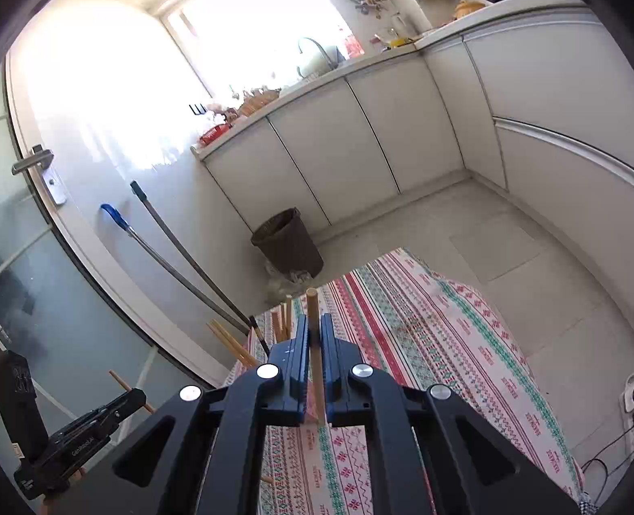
[request] From where the camera is, is the surface at (400, 213) the more distant one compared to the surface at (204, 216)?
[reply] Yes.
[request] Based on this photo, what's the distance between the surface at (212, 276) and the surface at (353, 449)? A rough figure will do.
[reply] 0.80 m.
[request] Along the viewing direction, how far away is the surface at (212, 276)? A rough figure will do.
[reply] 0.90 m.
[request] Q: distance between the surface at (204, 216) and the surface at (400, 213)? A rough figure will do.
[reply] 0.95 m.
[request] Is the surface at (353, 449) in excess of 0.2 m from the lens?
[reply] Yes.
[request] Check: the surface at (220, 204) nearer than 2.4 m to camera?
[reply] Yes.
